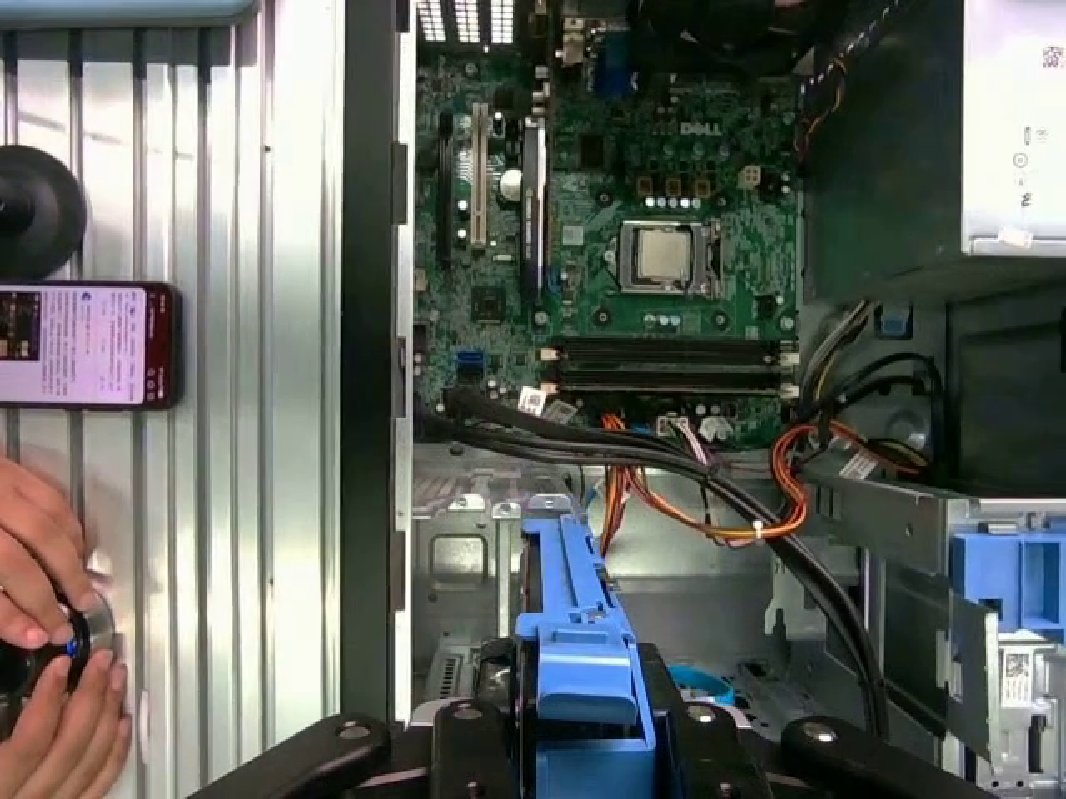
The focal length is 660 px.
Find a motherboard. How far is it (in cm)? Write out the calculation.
Pixel: (608, 220)
Edge pixels: (604, 411), (610, 70)
Span in pixels = √((610 − 604)² + (411 − 70)²) = 341 px
Real span ≈ 20.9 cm
Depth = focal length × real span ÷ span in pixels = 660 × 20.9 ÷ 341 = 40.5 cm
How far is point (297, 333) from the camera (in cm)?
42.1
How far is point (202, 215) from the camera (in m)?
0.418
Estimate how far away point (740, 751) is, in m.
0.096
